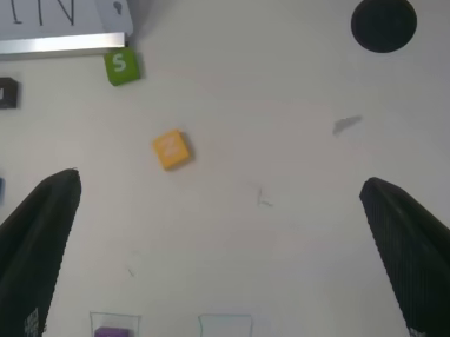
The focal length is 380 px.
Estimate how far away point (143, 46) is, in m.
0.396
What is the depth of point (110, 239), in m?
0.387
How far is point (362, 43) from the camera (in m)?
0.363
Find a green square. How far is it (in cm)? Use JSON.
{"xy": [120, 63], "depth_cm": 38.0}
